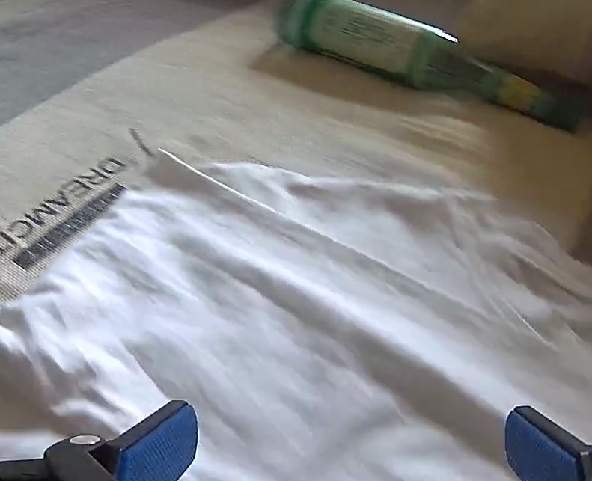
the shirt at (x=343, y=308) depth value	23 cm
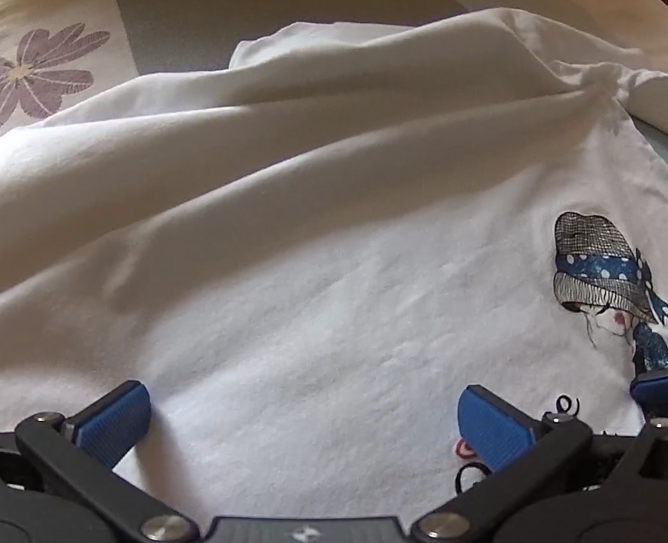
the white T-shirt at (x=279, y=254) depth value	17 cm
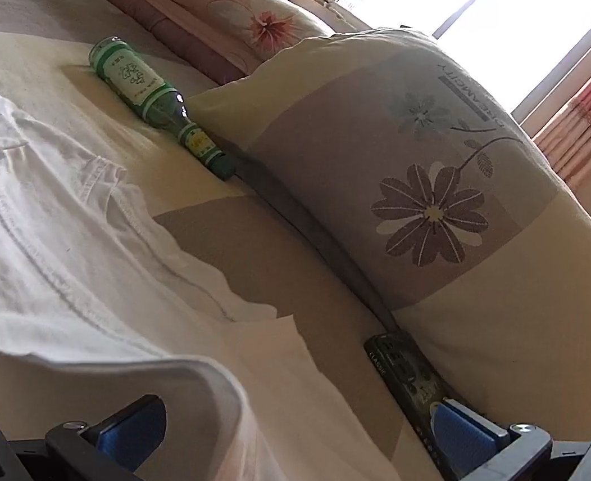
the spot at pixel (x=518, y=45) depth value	204 cm
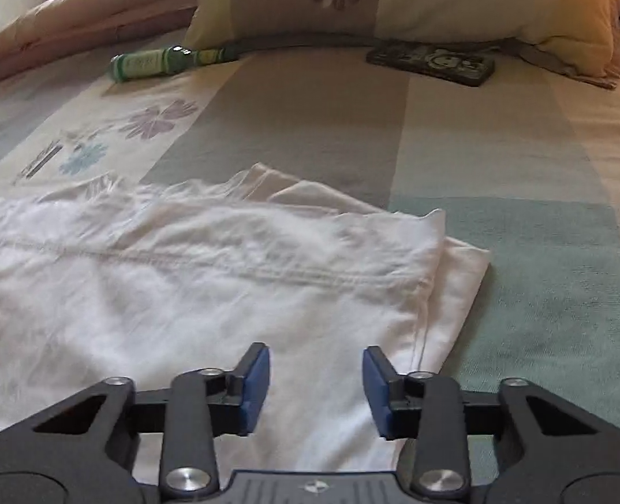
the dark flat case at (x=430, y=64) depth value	49 cm
